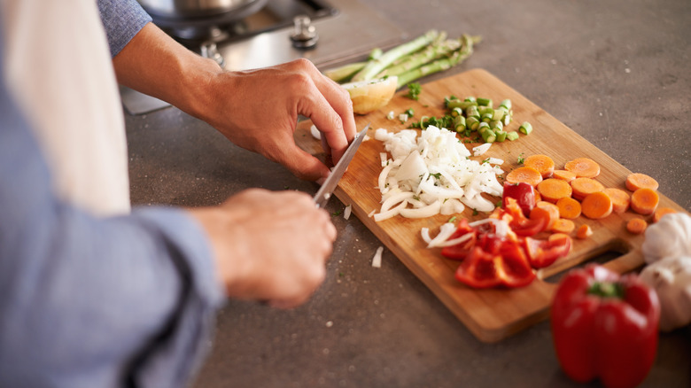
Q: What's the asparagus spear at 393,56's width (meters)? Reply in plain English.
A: For the asparagus spear at 393,56, the width is 0.013 m.
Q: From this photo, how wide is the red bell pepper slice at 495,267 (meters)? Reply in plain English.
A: The real width of the red bell pepper slice at 495,267 is roughly 0.034 m.
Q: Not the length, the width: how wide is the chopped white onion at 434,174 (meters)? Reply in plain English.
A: The span of the chopped white onion at 434,174 from edge to edge is 0.118 m.
